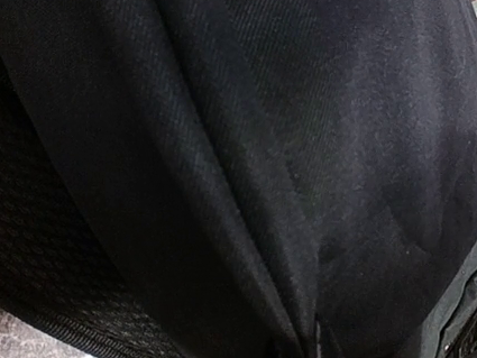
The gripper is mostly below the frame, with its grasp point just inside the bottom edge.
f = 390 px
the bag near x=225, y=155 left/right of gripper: left
